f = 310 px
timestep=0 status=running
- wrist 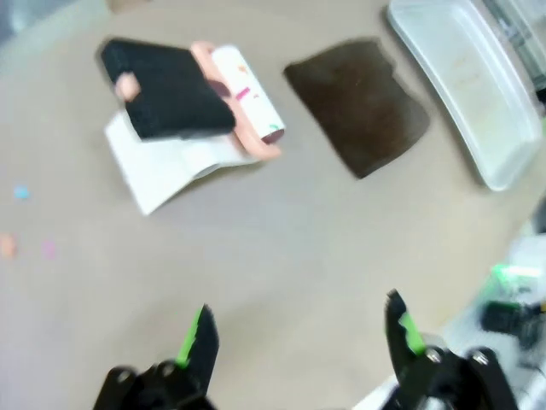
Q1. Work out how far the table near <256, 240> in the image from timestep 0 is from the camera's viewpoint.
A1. ~0.322 m

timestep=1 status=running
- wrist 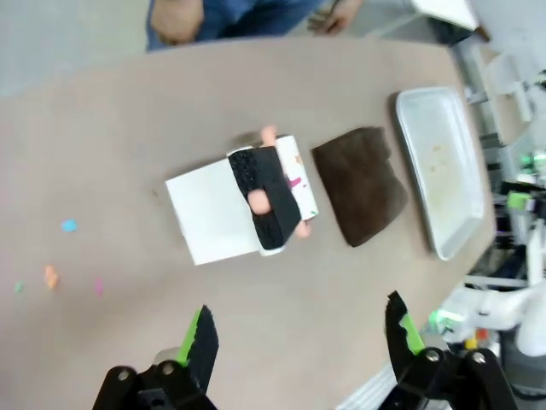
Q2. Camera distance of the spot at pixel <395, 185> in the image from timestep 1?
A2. ~0.525 m

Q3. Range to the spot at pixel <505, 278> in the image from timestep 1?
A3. ~1.805 m

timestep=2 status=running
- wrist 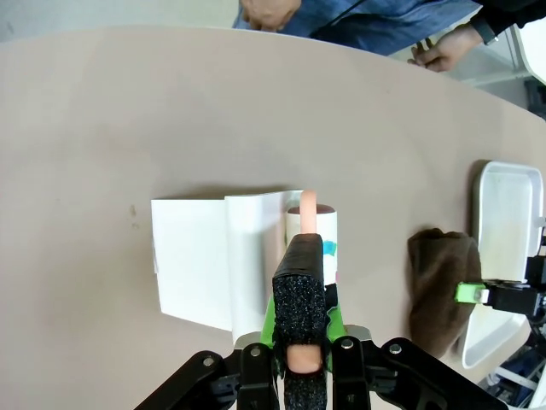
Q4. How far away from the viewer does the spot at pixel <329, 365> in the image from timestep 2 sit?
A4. ~0.105 m

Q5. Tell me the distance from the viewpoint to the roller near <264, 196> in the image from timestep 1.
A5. ~0.233 m

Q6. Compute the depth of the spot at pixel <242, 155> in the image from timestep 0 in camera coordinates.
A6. ~0.270 m

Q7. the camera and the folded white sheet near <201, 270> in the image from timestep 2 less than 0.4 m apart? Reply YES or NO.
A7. YES

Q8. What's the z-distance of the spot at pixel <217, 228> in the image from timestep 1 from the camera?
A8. ~0.326 m

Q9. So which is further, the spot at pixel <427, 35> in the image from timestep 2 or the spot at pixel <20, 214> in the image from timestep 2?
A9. the spot at pixel <427, 35> in the image from timestep 2

